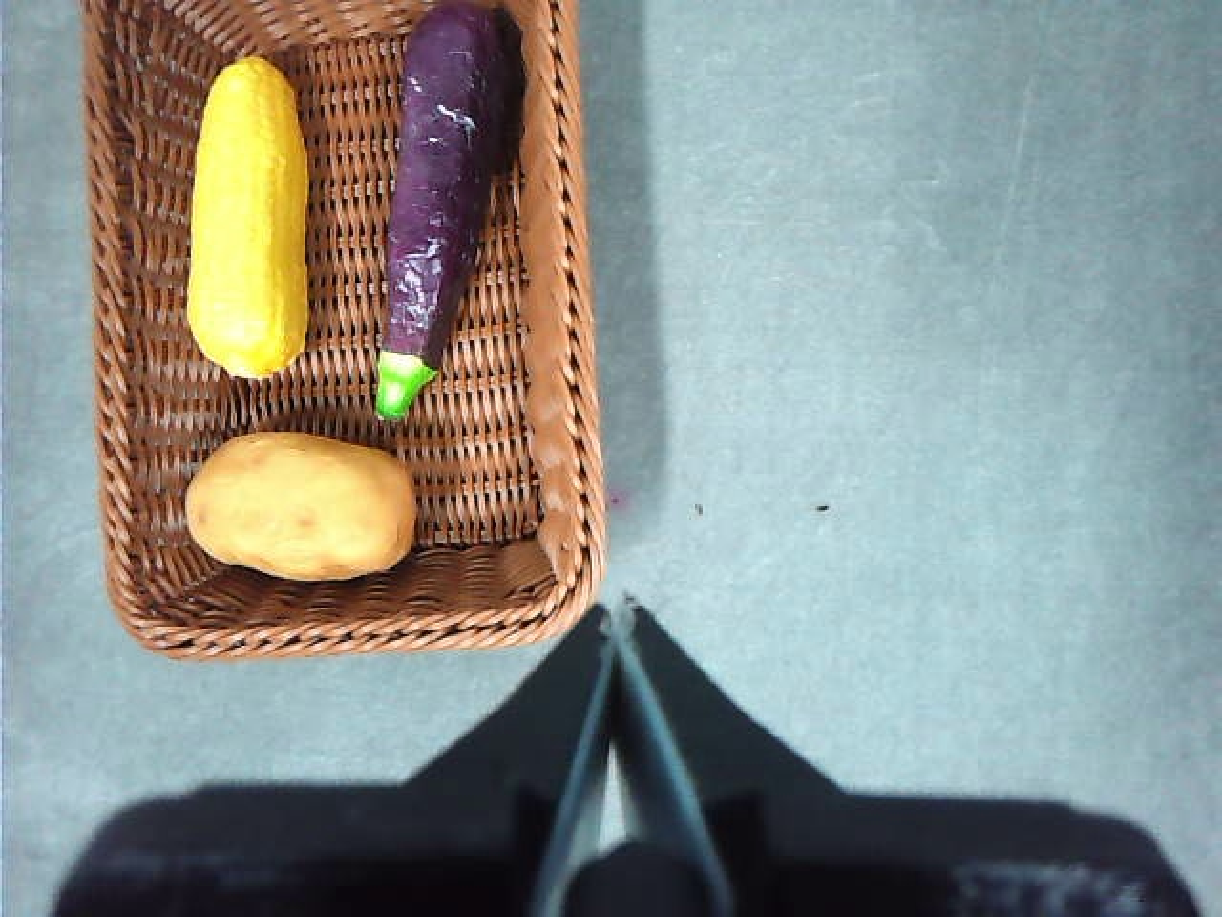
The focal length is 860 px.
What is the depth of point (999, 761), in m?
0.36
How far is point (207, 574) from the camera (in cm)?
34.7
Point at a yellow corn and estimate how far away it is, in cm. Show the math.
Pixel: (251, 214)
Edges: (248, 58), (248, 379)
Apparent span = 379 - 58 = 321 px
True span ~ 13.2 cm
Depth = focal length * true span / apparent span = 860 * 13.2 / 321 = 35.4 cm
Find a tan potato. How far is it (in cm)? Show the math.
Pixel: (298, 505)
Edges: (185, 497), (417, 516)
Apparent span = sqrt((417 - 185)**2 + (516 - 497)**2) = 233 px
True span ~ 8.6 cm
Depth = focal length * true span / apparent span = 860 * 8.6 / 233 = 31.7 cm
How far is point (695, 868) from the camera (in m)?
0.07
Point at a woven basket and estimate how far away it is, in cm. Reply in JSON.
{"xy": [564, 308], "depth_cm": 30.6}
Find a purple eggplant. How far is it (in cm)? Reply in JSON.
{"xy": [443, 182], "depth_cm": 33.9}
